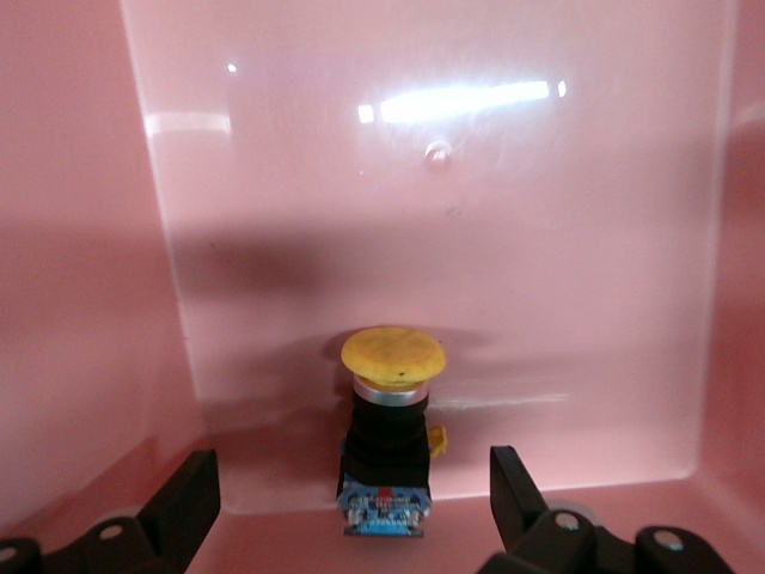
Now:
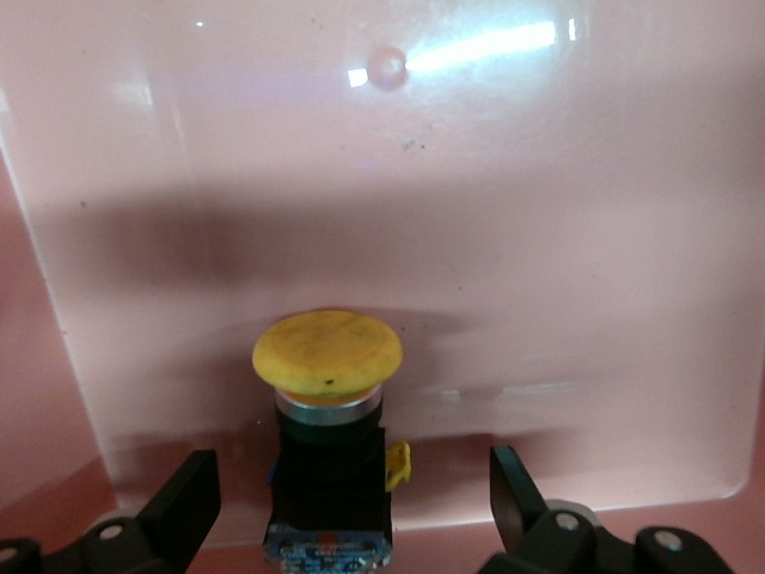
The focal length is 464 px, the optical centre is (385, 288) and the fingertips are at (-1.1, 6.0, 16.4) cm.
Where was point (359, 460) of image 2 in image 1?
[410, 435]
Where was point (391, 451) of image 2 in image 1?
[432, 432]
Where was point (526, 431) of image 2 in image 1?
[530, 422]
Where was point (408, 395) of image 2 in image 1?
[445, 390]
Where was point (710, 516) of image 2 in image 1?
[669, 492]
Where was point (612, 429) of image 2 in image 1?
[593, 424]
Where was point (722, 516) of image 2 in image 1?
[678, 492]
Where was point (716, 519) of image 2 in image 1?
[674, 495]
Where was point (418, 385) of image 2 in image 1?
[453, 383]
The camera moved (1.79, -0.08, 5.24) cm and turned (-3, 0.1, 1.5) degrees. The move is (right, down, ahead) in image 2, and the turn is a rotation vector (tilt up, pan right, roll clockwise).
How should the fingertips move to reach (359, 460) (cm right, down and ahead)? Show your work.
Match in image 1: (410, 435)
Lens distortion: small
Without the rotation = (410, 435) rotated by (3, -0.1, -1.5) degrees = (412, 408)
Parallax in x = 412 − 359 = 53 px
Pixels from centre = 412 − 385 = 27 px
Depth = (focal length × move right − pixels from centre × move ahead) / parallax = (464 × 1.79 − 27 × 5.24) / 53 = (830.56 − 141.48) / 53 = 689.08 / 53 = 13.0 cm
Right of the camera = (x − centre x) × depth / focal length = (359 − 385) × 13.0 / 464 = -0.7 cm
Down from the camera = (y − centre y) × depth / focal length = (460 − 288) × 13.0 / 464 = 4.8 cm
Offset = (right, down, depth) − fingertips = (-0.7, 4.8, 13.0) − (-1.1, 6.0, 16.4) = (0.4, -1.2, -3.4) cm
Would closing now pinch that exact spot? maybe
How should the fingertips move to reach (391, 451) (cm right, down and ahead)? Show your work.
Match in image 1: (432, 432)
Lens distortion: small
Without the rotation = (432, 432) rotated by (3, -0.1, -1.5) degrees = (434, 405)
Parallax in y = 405 − 451 = -46 px
Pixels from centre = 405 − 288 = 117 px
Depth = (focal length × move down − pixels from centre × move ahead) / parallax = (464 × (-0.08) − 117 × 5.24) / (-46) = (-37.12 − 613.08) / (-46) = -650.2 / (-46) = 14.1 cm
Right of the camera = (x − centre x) × depth / focal length = (391 − 385) × 14.1 / 464 = 0.2 cm
Down from the camera = (y − centre y) × depth / focal length = (451 − 288) × 14.1 / 464 = 5.0 cm
Offset = (right, down, depth) − fingertips = (0.2, 5.0, 14.1) − (-1.1, 6.0, 16.4) = (1.3, -1.0, -2.3) cm
Would closing now pinch that exact spot? maybe
